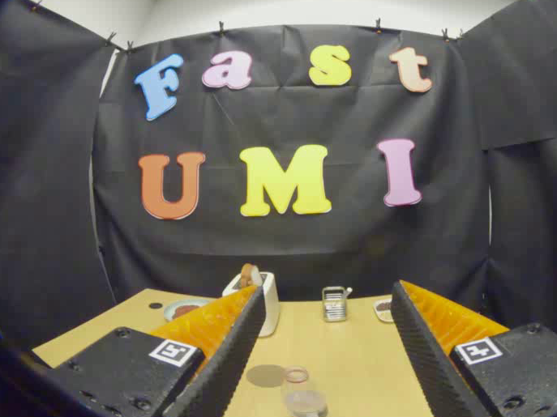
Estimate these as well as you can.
Comparing how far the surface at 417,99 and the surface at 188,77 are from the camera, the nearer is the surface at 417,99.
Looking through the camera, the surface at 164,143 is about 112.9 cm away.
Relative to the camera, the surface at 284,61 sits at a depth of 106.4 cm.
The camera is separated from the surface at 179,283 by 106.4 cm.
The surface at 417,99 lies at a distance from the surface at 156,183 of about 124.9 cm.
Measured from the camera, the surface at 156,183 is 111.4 cm away.
